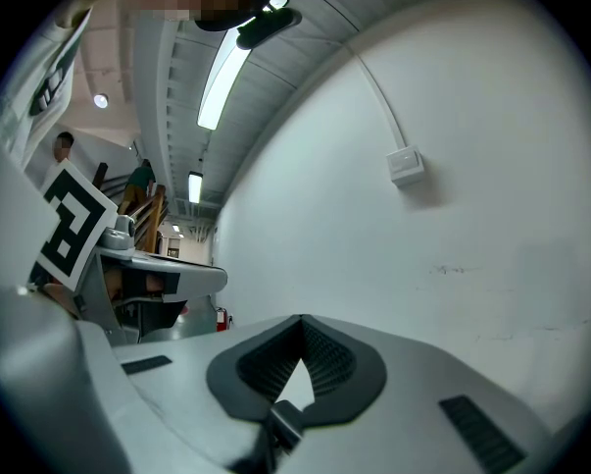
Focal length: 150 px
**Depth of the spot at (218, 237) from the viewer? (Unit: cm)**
285.3 cm.

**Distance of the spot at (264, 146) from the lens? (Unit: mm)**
1358 mm.

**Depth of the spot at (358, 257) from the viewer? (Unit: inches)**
17.0 in.

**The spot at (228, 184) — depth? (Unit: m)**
2.724 m.

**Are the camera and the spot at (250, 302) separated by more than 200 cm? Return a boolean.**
False

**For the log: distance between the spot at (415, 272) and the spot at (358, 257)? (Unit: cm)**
17.0 cm.

